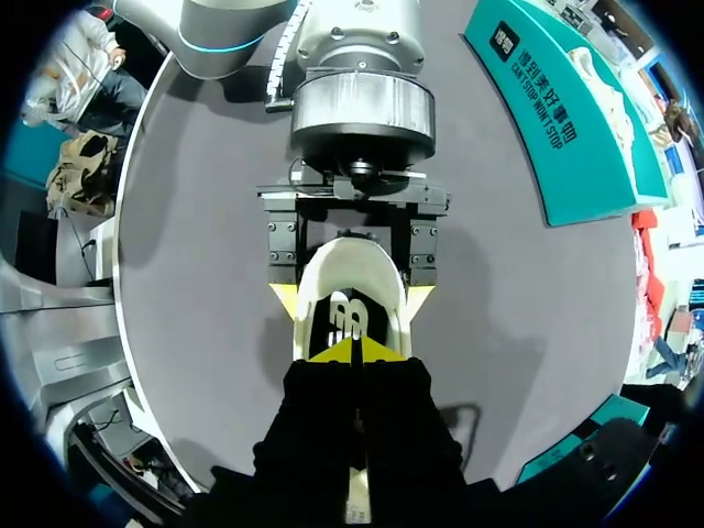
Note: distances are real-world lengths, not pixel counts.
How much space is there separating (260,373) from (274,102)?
0.250 metres

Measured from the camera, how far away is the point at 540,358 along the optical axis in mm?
203

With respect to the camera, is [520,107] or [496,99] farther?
[496,99]

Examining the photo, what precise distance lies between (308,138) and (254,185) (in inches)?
6.77

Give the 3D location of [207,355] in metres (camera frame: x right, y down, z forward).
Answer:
(-0.173, 0.119, 0.209)

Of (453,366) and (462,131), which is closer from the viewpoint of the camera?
(453,366)

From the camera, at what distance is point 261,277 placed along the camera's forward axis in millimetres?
216

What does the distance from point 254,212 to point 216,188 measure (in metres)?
0.065

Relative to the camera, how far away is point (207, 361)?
0.685 ft

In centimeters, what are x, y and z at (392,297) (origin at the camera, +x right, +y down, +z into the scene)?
(1.8, 2.3, 11.6)

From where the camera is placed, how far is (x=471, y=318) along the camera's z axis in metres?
0.210

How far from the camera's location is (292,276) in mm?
156

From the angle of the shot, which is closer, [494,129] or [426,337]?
[426,337]

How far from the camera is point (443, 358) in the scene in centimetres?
20.7

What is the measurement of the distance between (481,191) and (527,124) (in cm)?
13.4

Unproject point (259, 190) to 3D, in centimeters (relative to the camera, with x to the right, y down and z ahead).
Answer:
(-6.7, -4.2, 14.5)

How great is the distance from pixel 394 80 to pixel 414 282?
5.06 inches

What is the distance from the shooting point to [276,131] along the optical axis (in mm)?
230

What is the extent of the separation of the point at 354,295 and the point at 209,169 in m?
0.228

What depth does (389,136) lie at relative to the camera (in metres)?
0.076

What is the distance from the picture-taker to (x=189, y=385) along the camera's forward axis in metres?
0.206
